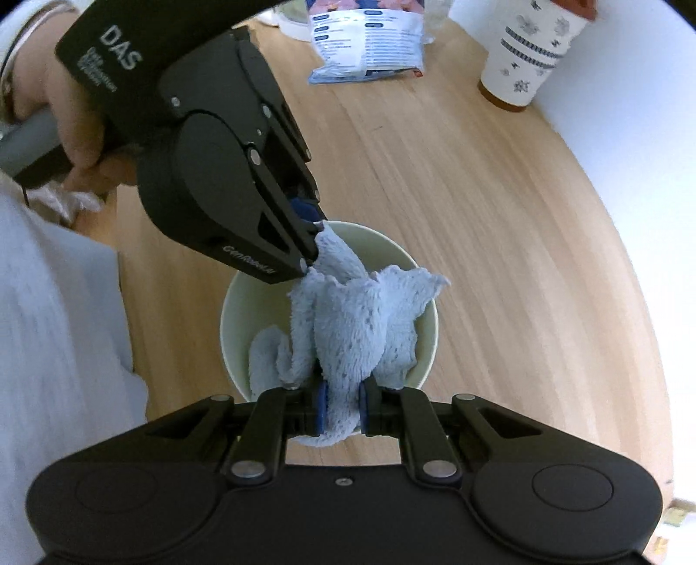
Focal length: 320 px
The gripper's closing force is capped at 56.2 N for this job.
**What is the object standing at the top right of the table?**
It is a white cup with a brown lid and base.

**Tell me the distance from the viewpoint to the point at (x=381, y=115).**
0.284 meters

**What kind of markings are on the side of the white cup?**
Dark bands and small floral designs

**Estimate the true distance between the point at (x=614, y=308) and the cloth located at (x=352, y=321).**
0.295 meters

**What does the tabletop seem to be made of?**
It seems to be made of light-coloured wood or a wood-look laminate.

**The point at (x=518, y=307) is how far from the camera?**
0.238 meters

**Is it the cloth located at (x=352, y=321) or the point at (x=486, y=215) that's closer to the camera?**
the cloth located at (x=352, y=321)

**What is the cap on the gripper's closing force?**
56.2 N

